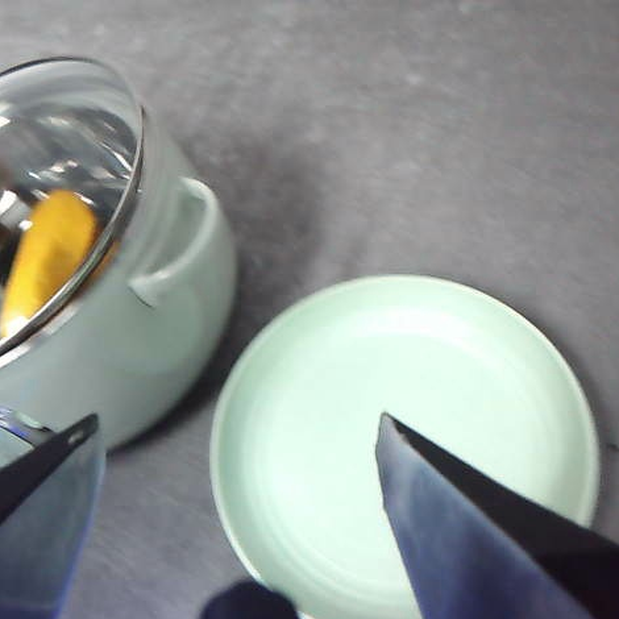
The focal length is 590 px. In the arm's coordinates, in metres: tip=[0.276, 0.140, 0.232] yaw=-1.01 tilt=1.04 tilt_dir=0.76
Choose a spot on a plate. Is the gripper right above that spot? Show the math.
Plate: pixel (376, 369)
Spot straight below the gripper: (375, 611)
Gap right in the image ≈ 0.019 m
Gap up in the image ≈ 0.131 m
Image right, in the arm's axes = (cos(yaw), sin(yaw)) = (cos(-1.01), sin(-1.01)) = (0.532, -0.847)
Image up, in the arm's axes = (-sin(yaw), cos(yaw)) = (0.847, 0.532)
Move = gap right × image right + gap up × image up = 0.019 × (0.532, -0.847) + 0.131 × (0.847, 0.532) = (0.121, 0.054) m
Goal = tip + move = (0.276, 0.140) + (0.121, 0.054) = (0.397, 0.194) m
Length of the move = √(0.121² + 0.054²) = 0.133 m
Lined up (within 0.02 m)? 0.133 ≥ 0.02, so no
